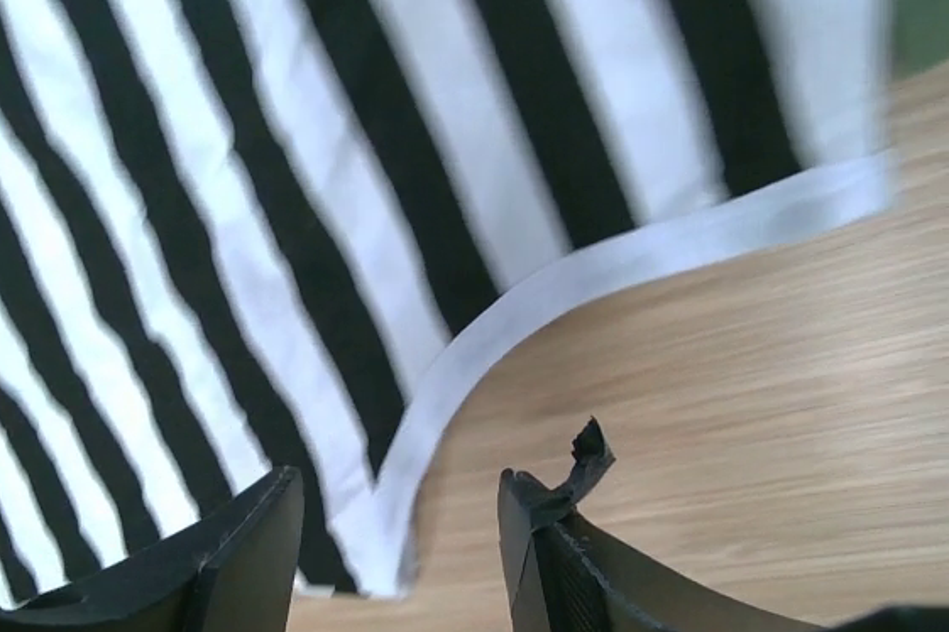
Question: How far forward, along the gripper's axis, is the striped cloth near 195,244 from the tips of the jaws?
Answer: 8.5 centimeters ahead.

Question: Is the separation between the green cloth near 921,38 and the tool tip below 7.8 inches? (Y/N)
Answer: Y.

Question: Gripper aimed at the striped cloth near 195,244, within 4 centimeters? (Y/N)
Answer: N.

